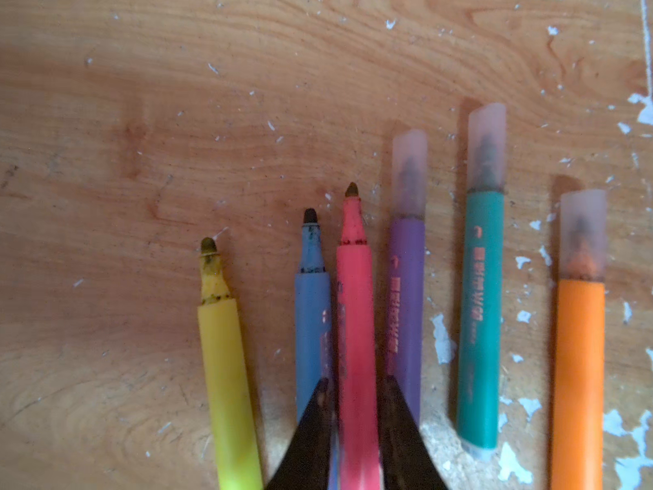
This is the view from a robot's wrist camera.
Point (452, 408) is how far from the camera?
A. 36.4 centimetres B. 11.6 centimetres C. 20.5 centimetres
B

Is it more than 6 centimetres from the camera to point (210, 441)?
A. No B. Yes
B

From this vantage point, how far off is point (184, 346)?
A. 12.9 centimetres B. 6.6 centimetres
A

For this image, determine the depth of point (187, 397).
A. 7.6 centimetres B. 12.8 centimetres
B

